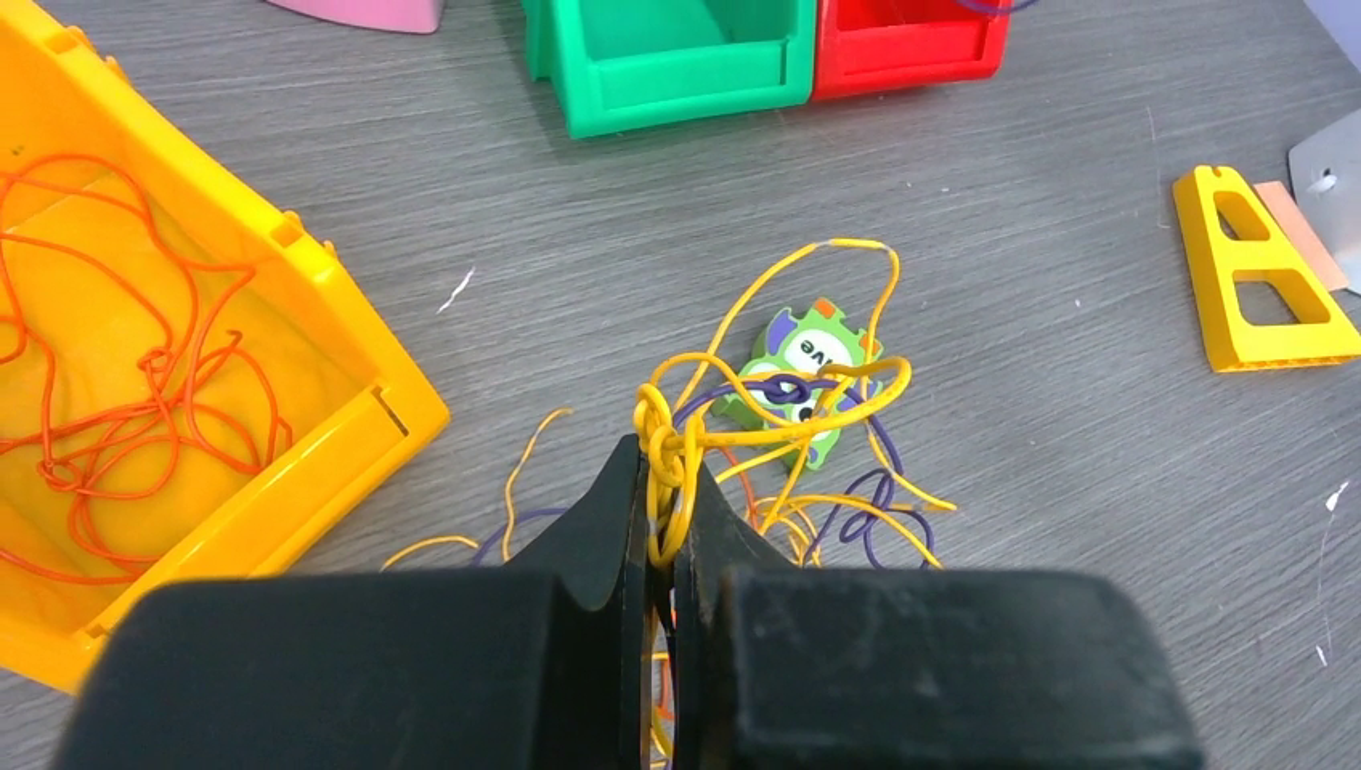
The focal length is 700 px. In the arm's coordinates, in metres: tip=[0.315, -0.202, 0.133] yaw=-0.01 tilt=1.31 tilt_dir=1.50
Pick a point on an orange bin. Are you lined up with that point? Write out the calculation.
Orange bin: at (228, 522)
Spot straight below the gripper: (597, 568)
Error right in the image ≈ -0.109 m
Error up in the image ≈ 0.000 m
Image right, in the arm's axes = (cos(yaw), sin(yaw)) = (cos(-0.01), sin(-0.01)) = (1.000, -0.010)
Image up, in the arm's axes = (-sin(yaw), cos(yaw)) = (0.010, 1.000)
Move = error right * image right + error up * image up = -0.109 * (1.000, -0.010) + 0.000 * (0.010, 1.000) = (-0.109, 0.001) m
Target = tip + move = (0.315, -0.202) + (-0.109, 0.001) = (0.206, -0.201) m
Distance to move = sqrt((-0.109)^2 + 0.001^2) = 0.109 m
Lined up (within 0.02 m)? 0.109 >= 0.02, so no
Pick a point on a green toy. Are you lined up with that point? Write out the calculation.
Green toy: at (806, 340)
Spot straight below the gripper: (597, 568)
Error right in the image ≈ 0.081 m
Error up in the image ≈ 0.094 m
Image right, in the arm's axes = (cos(yaw), sin(yaw)) = (cos(-0.01), sin(-0.01)) = (1.000, -0.010)
Image up, in the arm's axes = (-sin(yaw), cos(yaw)) = (0.010, 1.000)
Move = error right * image right + error up * image up = 0.081 * (1.000, -0.010) + 0.094 * (0.010, 1.000) = (0.082, 0.093) m
Target = tip + move = (0.315, -0.202) + (0.082, 0.093) = (0.397, -0.109) m
Distance to move = sqrt(0.082^2 + 0.093^2) = 0.124 m
Lined up (within 0.02 m)? 0.124 >= 0.02, so no
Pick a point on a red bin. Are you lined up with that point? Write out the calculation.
Red bin: at (894, 44)
Spot straight below the gripper: (597, 568)
Error right in the image ≈ 0.127 m
Error up in the image ≈ 0.247 m
Image right, in the arm's axes = (cos(yaw), sin(yaw)) = (cos(-0.01), sin(-0.01)) = (1.000, -0.010)
Image up, in the arm's axes = (-sin(yaw), cos(yaw)) = (0.010, 1.000)
Move = error right * image right + error up * image up = 0.127 * (1.000, -0.010) + 0.247 * (0.010, 1.000) = (0.129, 0.246) m
Target = tip + move = (0.315, -0.202) + (0.129, 0.246) = (0.444, 0.044) m
Distance to move = sqrt(0.129^2 + 0.246^2) = 0.278 m
Lined up (within 0.02 m)? 0.278 >= 0.02, so no
